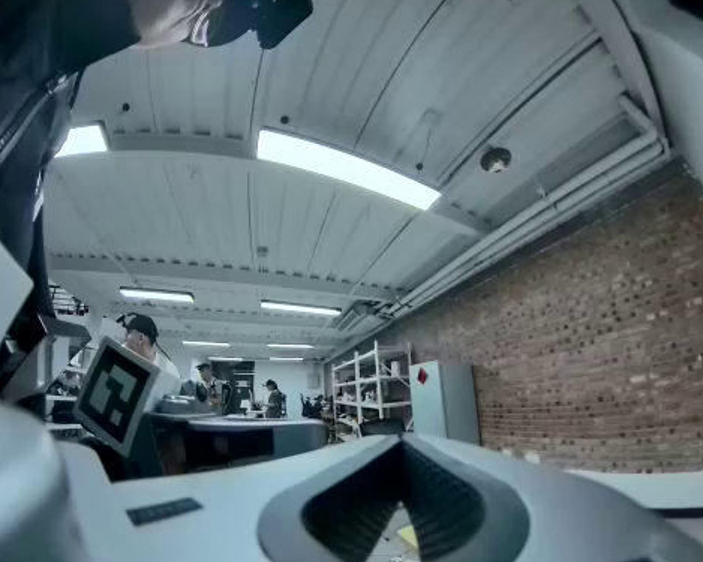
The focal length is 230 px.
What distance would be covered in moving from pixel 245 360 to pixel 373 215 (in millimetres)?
4902

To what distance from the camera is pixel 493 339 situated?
6.690ft

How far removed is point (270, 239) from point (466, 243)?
7.526 feet

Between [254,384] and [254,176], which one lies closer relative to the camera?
[254,176]

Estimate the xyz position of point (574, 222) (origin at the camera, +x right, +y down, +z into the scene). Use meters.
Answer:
(1.900, -0.623, 1.407)

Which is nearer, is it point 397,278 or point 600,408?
point 600,408

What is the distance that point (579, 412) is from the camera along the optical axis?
1.01 metres

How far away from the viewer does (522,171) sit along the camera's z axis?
1.56m

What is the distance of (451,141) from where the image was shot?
58.08 inches

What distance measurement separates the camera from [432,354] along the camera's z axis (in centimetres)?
295.9

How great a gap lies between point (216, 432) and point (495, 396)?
101.12 inches

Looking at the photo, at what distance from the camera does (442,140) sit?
147.6 centimetres

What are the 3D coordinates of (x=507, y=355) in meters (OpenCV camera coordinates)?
(1.552, 0.725, 1.835)

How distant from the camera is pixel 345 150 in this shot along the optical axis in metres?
1.27

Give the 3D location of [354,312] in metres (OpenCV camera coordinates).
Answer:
(0.046, 0.563, 4.088)

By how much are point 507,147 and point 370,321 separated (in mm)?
3576

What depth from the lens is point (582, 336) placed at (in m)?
1.18

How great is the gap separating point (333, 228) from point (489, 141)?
165.2cm

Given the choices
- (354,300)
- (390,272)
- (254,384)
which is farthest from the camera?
(254,384)

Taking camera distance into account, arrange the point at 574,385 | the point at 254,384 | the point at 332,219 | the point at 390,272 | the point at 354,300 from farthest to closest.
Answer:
the point at 254,384 > the point at 354,300 > the point at 390,272 > the point at 332,219 > the point at 574,385

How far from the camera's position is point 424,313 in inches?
130.17

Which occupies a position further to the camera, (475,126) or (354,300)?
(354,300)

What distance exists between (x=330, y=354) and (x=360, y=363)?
1200mm
